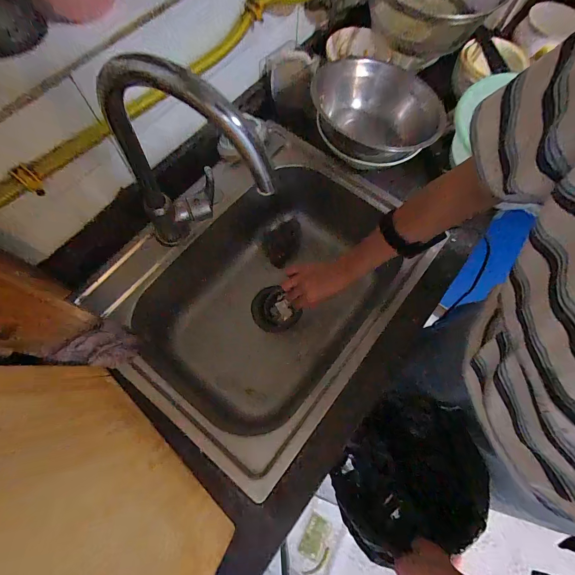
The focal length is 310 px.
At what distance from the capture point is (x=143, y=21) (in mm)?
383

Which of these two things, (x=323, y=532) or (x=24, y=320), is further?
(x=323, y=532)

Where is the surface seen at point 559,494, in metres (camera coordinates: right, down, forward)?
(0.294, 0.223, 0.338)

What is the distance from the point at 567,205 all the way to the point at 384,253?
25.0cm

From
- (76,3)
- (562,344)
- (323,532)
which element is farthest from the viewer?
(323,532)

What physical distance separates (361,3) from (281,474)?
893mm

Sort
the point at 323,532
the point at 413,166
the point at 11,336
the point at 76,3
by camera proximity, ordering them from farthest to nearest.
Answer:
the point at 323,532
the point at 413,166
the point at 11,336
the point at 76,3

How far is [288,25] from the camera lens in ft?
1.920

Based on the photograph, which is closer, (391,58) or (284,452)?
(284,452)

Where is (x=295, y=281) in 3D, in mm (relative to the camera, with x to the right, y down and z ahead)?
(14, -11, 553)

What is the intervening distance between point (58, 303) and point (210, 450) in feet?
0.944

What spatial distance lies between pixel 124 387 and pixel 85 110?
0.378 m

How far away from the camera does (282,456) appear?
44.3cm

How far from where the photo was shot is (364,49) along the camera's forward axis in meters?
0.677

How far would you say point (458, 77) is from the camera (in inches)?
25.31

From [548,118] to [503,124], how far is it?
1.90 inches

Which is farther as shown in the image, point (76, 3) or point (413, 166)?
point (413, 166)

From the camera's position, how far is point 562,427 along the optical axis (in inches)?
10.63

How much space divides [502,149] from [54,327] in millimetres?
563

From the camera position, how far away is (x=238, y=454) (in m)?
0.447

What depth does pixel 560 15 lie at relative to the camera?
0.624 meters

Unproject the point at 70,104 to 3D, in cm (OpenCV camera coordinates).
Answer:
(-27.1, -22.8, 39.1)

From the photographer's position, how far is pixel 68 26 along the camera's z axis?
1.196ft
